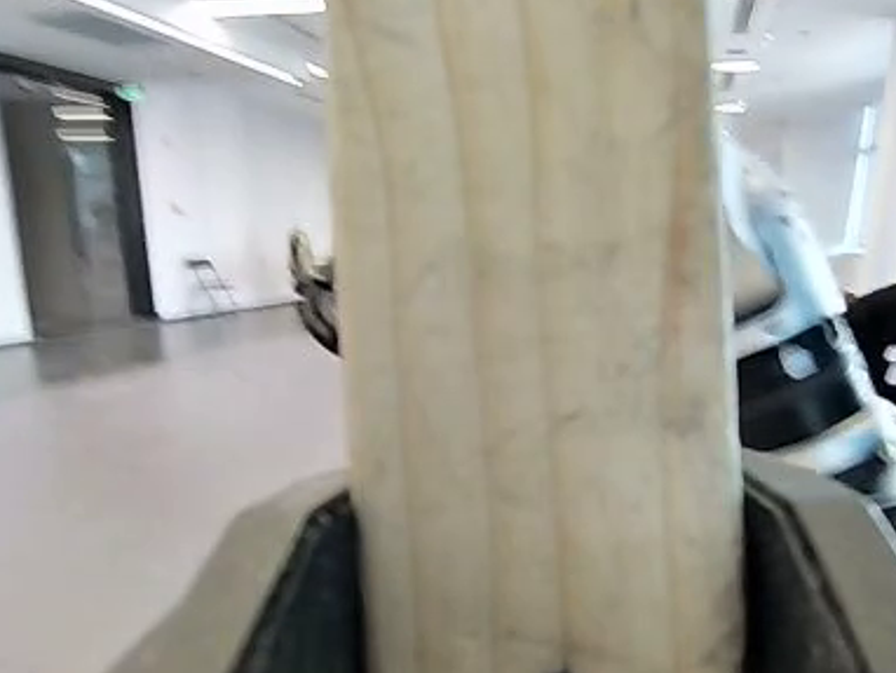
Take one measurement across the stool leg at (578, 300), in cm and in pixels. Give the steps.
Real span ≈ 4.1 cm
Opposite edges: (340, 316), (727, 291)
Apparent span = √((727 − 340)² + (316 − 291)²) = 388 px
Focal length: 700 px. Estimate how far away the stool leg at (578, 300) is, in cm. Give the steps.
Distance from the camera = focal length × real span / apparent span = 700 × 4.1 / 388 = 7.4 cm
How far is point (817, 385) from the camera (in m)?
0.23
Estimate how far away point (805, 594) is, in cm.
6.6
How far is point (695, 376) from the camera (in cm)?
7.5
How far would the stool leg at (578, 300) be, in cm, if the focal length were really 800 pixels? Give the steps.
Distance from the camera = focal length × real span / apparent span = 800 × 4.1 / 388 = 8.5 cm
